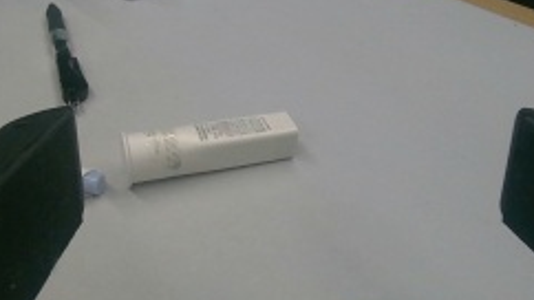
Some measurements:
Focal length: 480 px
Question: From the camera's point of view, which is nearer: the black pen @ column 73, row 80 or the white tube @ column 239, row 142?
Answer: The white tube sits closer.

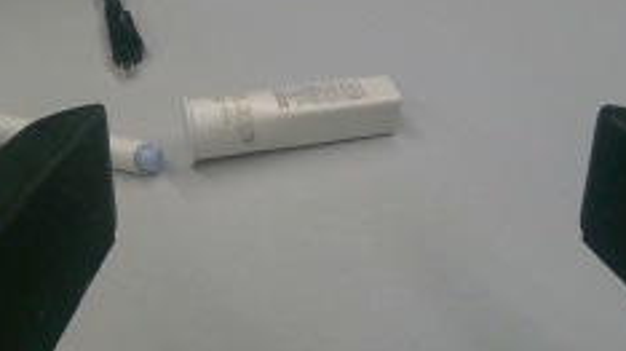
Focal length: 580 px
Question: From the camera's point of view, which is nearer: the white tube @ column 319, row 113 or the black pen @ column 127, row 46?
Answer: The white tube sits closer.

